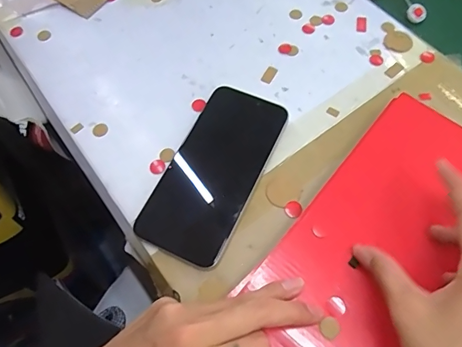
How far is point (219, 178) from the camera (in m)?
0.337
